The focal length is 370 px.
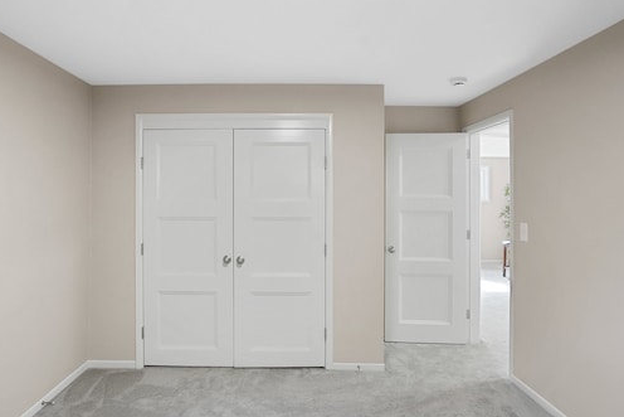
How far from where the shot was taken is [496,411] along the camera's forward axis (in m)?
2.58

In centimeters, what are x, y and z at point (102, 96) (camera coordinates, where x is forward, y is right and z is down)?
(292, -174, -93)

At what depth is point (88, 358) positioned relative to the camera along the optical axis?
2.95 m

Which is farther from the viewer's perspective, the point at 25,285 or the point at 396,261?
the point at 396,261

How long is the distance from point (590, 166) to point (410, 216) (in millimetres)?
1592

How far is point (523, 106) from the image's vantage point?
286 centimetres

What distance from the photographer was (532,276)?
277 cm

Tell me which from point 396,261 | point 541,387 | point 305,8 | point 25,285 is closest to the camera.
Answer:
point 305,8

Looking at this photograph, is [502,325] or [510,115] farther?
[502,325]

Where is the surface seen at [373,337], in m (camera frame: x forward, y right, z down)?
(3.08, 0.49, 1.05)

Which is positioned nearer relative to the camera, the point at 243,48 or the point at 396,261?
the point at 243,48

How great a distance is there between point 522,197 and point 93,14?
120 inches

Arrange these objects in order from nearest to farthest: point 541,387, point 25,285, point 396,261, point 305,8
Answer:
point 305,8, point 25,285, point 541,387, point 396,261

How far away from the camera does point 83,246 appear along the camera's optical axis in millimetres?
2860

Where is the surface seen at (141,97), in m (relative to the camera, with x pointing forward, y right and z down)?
(2.93, -1.41, -0.91)

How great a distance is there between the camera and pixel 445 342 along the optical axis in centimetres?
370

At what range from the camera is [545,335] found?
104 inches

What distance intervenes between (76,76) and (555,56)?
3.40m

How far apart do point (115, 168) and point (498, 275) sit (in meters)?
6.71

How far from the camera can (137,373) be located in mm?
2893

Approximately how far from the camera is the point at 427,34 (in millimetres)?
2146

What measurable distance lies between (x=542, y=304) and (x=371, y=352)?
1.28 meters

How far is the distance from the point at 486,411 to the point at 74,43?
139 inches
